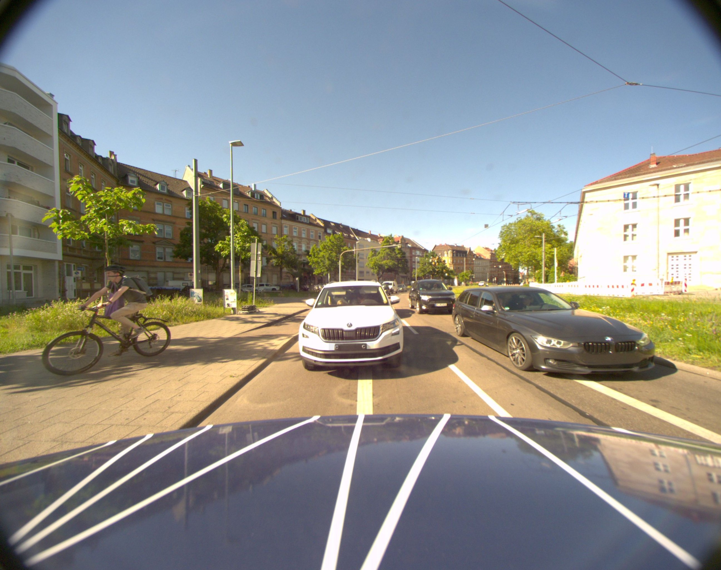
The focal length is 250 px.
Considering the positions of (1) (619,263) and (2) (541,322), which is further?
(1) (619,263)

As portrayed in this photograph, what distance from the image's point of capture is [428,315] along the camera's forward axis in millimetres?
12542

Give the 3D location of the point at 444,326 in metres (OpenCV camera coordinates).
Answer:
(3.12, 1.44, 9.50)

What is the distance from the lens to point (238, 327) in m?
9.70

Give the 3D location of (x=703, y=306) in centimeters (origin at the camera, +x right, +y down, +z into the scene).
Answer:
(1185, 64, 880)

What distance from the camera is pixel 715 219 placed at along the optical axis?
81.0 ft

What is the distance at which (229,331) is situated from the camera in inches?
350

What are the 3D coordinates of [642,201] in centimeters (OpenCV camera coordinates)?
(3066, -945, 2768)

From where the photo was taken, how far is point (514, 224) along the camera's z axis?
195 feet

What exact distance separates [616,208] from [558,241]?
31.0 meters

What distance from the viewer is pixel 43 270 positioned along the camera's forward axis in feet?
76.2

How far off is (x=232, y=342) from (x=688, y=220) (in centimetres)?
4224

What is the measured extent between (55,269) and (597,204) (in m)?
57.2

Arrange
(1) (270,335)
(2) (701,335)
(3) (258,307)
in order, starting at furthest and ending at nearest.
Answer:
(3) (258,307)
(1) (270,335)
(2) (701,335)

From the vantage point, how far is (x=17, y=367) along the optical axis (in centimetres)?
479

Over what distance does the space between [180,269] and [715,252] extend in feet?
217

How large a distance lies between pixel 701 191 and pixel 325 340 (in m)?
41.7

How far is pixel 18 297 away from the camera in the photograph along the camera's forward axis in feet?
69.1

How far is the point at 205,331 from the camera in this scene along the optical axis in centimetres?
878

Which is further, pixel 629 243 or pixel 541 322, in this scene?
pixel 629 243

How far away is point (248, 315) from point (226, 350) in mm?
7057

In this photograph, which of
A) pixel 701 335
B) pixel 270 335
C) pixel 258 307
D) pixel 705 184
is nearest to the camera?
pixel 701 335
